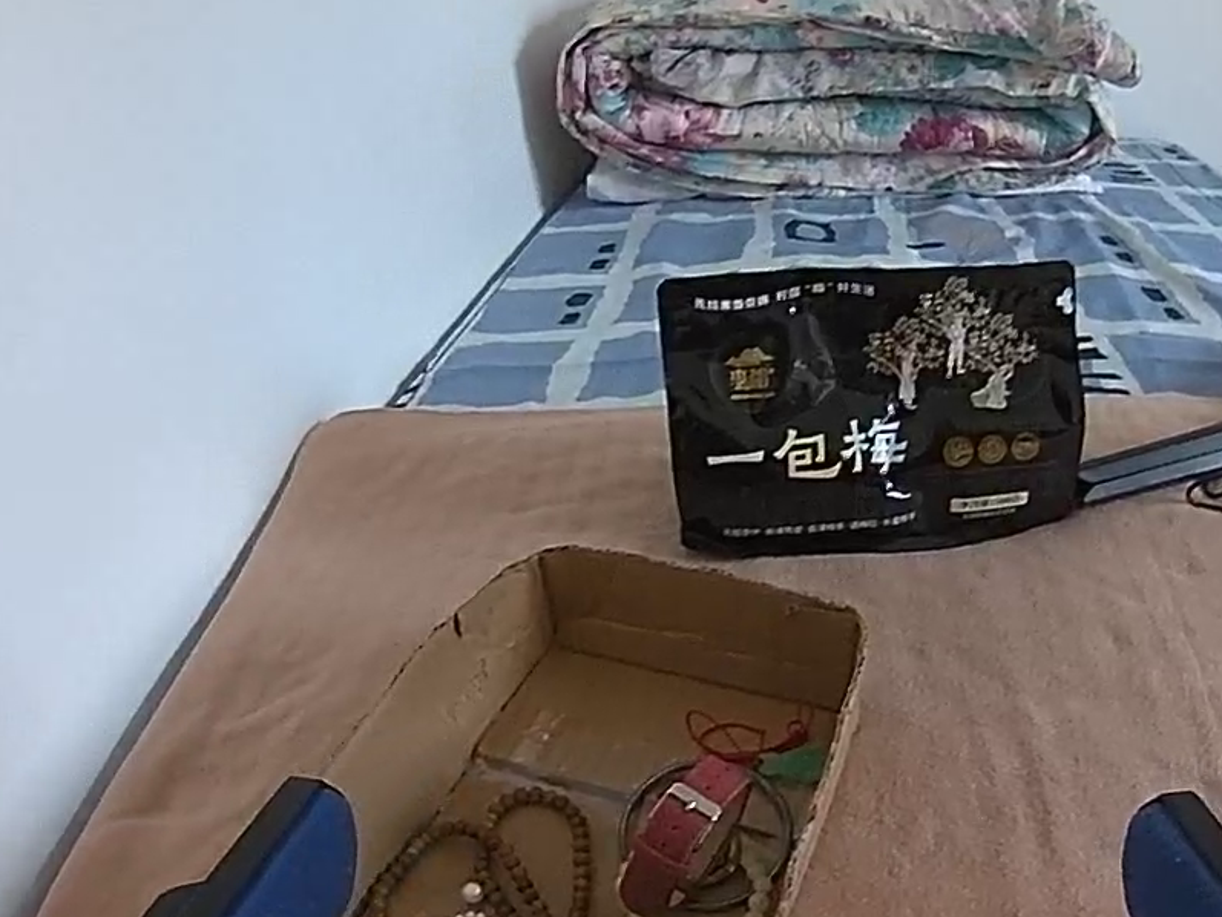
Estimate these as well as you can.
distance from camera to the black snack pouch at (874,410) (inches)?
Depth: 20.3 in.
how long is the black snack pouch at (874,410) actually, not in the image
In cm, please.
23.4 cm, roughly.
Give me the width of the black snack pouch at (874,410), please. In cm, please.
Maybe 15.8 cm.
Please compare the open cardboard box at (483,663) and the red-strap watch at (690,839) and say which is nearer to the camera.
That's the red-strap watch.
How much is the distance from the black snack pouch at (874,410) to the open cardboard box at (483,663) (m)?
Looks like 0.249 m.
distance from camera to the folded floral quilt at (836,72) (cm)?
Looks like 109.5 cm.
